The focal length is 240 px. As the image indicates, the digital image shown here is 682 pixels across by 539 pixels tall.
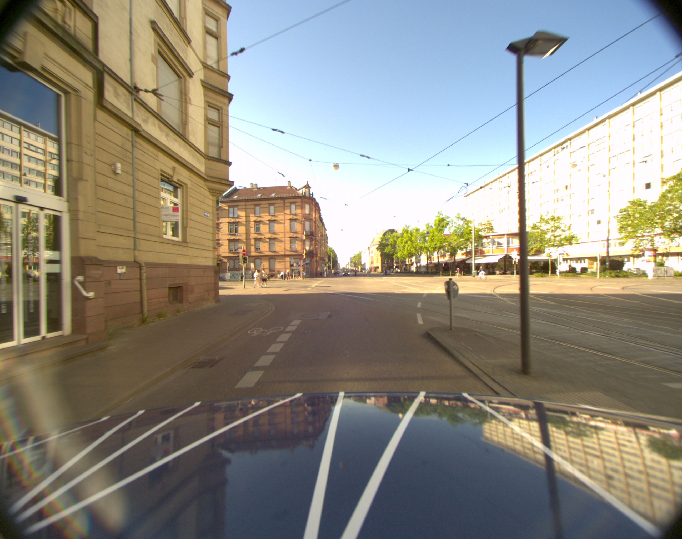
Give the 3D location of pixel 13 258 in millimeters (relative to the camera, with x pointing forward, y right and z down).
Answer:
(3632, -4991, -206)

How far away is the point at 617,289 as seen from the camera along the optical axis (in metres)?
21.3

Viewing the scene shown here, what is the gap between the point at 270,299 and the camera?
13895 millimetres

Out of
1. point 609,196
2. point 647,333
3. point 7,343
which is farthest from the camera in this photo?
point 609,196

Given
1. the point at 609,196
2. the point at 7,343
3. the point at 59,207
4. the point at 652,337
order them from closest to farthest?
the point at 7,343 < the point at 59,207 < the point at 652,337 < the point at 609,196

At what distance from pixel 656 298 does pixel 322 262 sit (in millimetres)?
60007

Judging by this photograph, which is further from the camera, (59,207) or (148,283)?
(148,283)

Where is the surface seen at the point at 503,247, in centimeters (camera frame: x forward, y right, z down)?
(4567, 3078, -468)

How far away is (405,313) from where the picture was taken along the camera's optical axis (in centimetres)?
1118

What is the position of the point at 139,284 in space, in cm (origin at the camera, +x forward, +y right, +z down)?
(657, -557, 34)

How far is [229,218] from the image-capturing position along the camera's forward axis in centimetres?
5073

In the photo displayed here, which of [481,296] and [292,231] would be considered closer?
[481,296]

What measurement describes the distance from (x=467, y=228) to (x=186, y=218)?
169 ft

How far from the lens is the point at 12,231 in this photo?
3620 mm

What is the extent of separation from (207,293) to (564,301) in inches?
752

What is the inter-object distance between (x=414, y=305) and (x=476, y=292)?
423 inches

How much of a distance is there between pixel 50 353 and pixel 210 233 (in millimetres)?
7321

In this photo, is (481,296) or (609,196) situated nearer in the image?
(481,296)

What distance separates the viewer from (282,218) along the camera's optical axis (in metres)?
49.4

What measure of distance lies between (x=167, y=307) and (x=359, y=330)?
21.5 feet

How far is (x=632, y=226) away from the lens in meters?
37.8

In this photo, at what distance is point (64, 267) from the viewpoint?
167 inches

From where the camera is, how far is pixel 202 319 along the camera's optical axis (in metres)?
8.41
